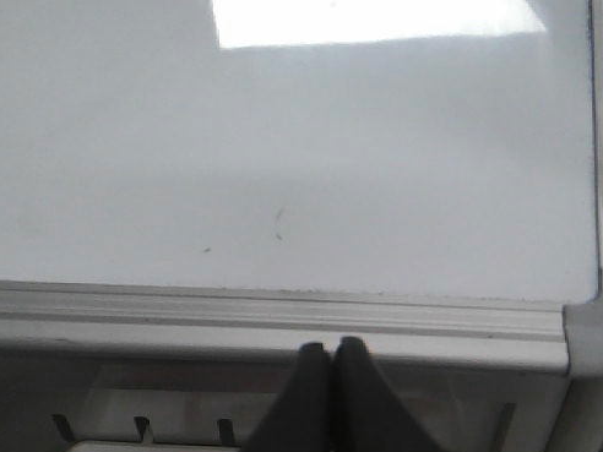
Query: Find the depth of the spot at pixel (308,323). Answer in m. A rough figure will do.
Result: 0.18m or so.
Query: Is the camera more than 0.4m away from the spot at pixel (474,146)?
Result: No
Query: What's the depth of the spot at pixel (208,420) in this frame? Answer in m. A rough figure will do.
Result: The depth is 0.30m.
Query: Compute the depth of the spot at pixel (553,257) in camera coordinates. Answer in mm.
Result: Around 179mm.
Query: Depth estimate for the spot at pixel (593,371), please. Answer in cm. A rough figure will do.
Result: Depth: 17cm.
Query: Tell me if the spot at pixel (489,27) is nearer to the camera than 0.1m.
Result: No
